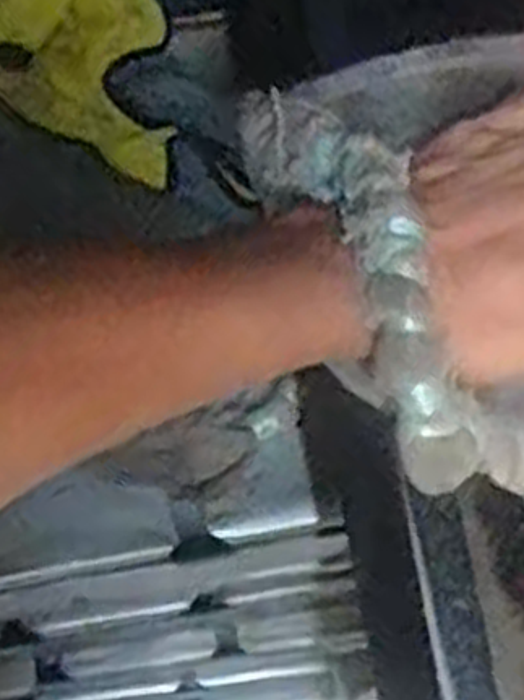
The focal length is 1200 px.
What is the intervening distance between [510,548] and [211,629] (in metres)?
0.58

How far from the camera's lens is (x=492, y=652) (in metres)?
0.39

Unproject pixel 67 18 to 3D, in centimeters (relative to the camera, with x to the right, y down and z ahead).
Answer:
(-12.5, -21.1, 79.1)

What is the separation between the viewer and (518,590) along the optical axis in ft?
1.30

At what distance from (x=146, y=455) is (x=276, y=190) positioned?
302 mm

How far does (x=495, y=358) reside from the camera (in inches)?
15.85

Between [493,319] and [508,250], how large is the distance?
0.078 feet

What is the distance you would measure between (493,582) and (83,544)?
1.112 ft

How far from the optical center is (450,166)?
0.43 meters

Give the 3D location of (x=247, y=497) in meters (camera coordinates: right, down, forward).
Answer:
(-0.008, 0.086, 0.691)

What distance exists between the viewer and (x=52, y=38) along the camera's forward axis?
0.80 meters

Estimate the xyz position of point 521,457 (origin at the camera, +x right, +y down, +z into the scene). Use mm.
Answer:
(85, 35, 390)

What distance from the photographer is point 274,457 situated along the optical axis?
699mm

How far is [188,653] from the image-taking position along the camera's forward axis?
3.196 ft

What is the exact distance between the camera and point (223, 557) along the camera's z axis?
0.69 m

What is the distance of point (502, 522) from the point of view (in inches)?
15.94
